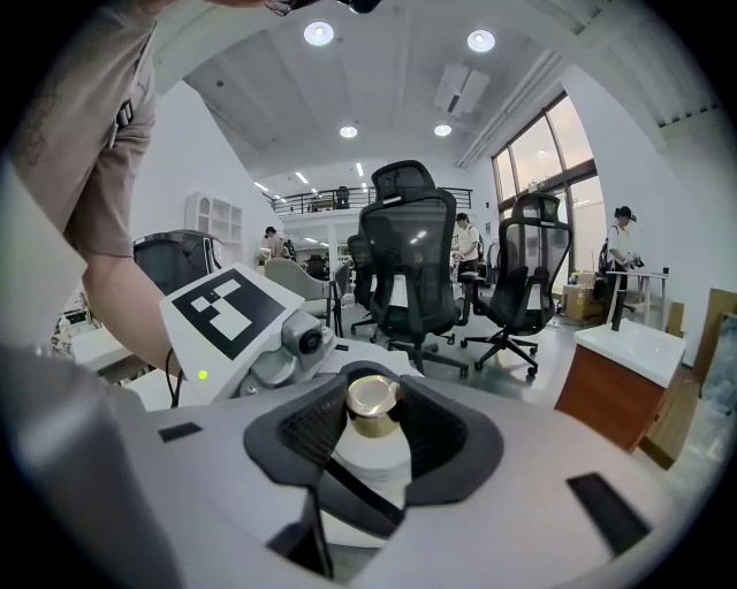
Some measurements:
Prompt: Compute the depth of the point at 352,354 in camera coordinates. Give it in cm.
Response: About 14.0 centimeters.

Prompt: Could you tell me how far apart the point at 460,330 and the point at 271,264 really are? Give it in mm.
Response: About 1809 millimeters.

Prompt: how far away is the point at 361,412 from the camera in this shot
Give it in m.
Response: About 0.093 meters.

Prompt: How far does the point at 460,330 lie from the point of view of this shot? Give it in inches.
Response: About 67.6 inches.

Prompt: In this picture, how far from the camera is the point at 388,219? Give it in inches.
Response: About 31.3 inches.

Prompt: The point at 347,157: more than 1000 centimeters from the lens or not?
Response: No.

